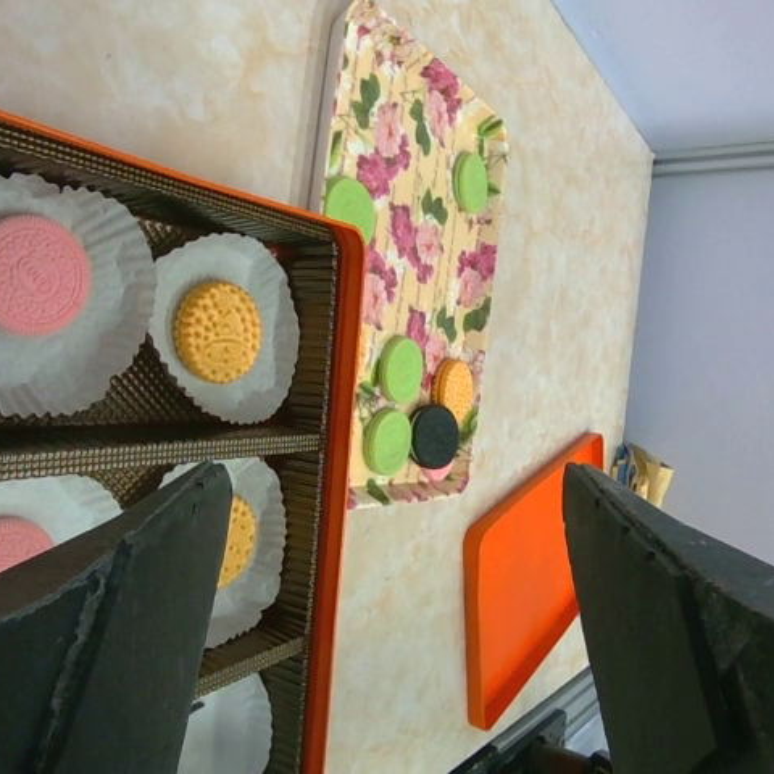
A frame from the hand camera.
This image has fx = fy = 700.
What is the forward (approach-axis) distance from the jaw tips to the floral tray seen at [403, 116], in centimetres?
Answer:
34.9 cm
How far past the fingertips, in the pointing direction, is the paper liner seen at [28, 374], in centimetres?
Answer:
9.0 cm
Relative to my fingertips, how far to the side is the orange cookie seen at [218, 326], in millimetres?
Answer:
82 mm to the left
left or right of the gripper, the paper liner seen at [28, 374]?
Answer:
left
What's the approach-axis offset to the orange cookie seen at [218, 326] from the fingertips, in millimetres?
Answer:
151 mm
